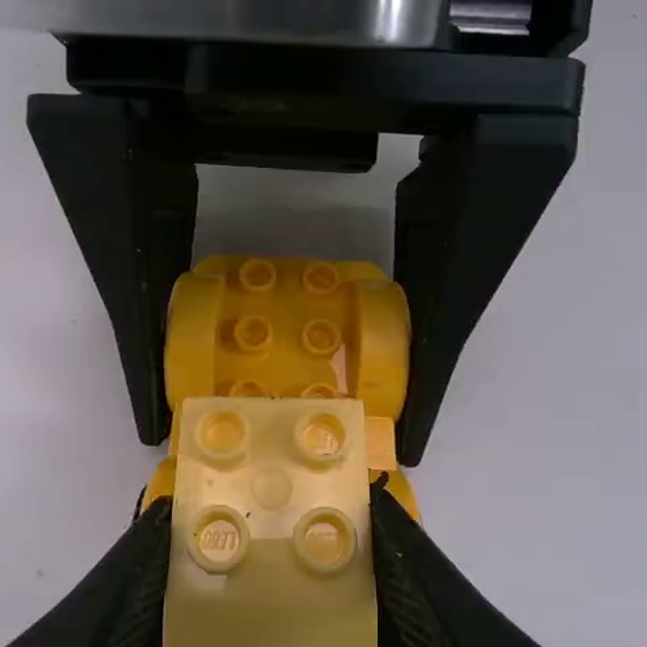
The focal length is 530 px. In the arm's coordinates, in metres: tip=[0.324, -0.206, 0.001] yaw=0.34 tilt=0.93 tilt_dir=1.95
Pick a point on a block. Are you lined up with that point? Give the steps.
Block: pixel (271, 589)
Spot straight below the gripper: (272, 521)
Error right in the image: about 0.000 m
Error up in the image: about -0.011 m
Image right, in the arm's axes = (cos(yaw), sin(yaw)) = (cos(0.34), sin(0.34)) = (0.943, 0.333)
Image up, in the arm's axes = (-sin(yaw), cos(yaw)) = (-0.333, 0.943)
Move = error right * image right + error up * image up = 0.000 * (0.943, 0.333) + (-0.011) * (-0.333, 0.943) = (0.004, -0.010) m
Target = tip + move = (0.324, -0.206) + (0.004, -0.010) = (0.328, -0.216) m
Distance to move = sqrt(0.004^2 + (-0.010)^2) = 0.011 m
Lined up (within 0.02 m)? 0.011 < 0.02, so yes
